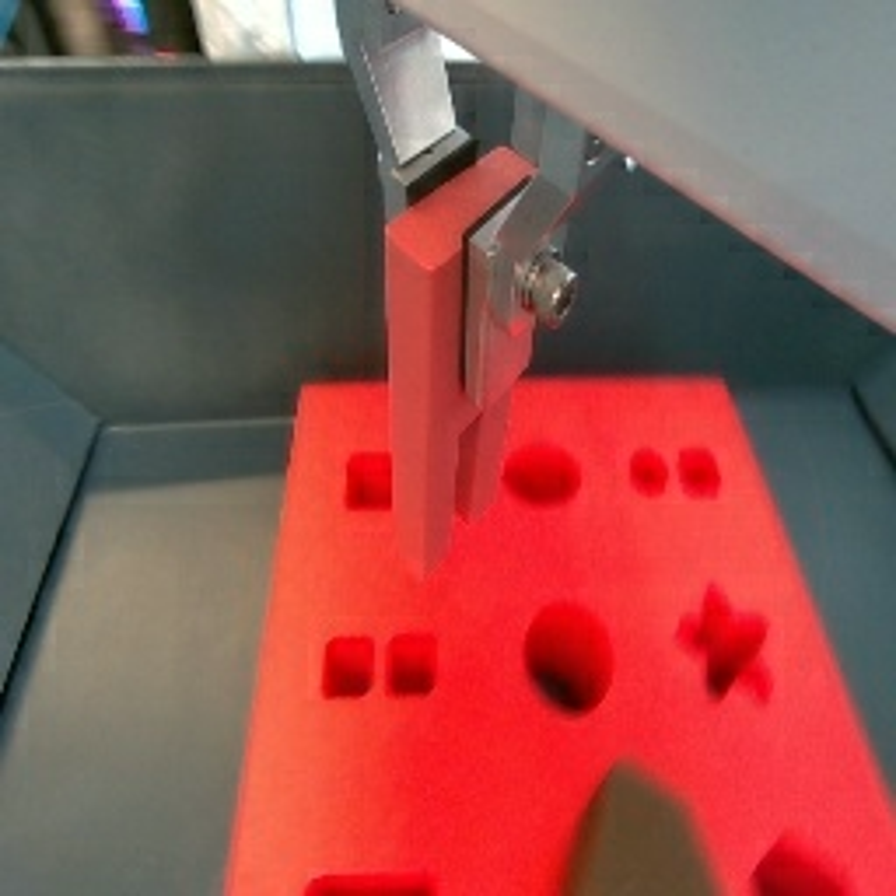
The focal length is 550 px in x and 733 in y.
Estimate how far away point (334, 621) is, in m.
0.223
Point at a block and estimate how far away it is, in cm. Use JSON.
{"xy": [631, 589], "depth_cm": 23.4}
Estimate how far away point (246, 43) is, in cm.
29.5
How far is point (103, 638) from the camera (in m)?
0.269
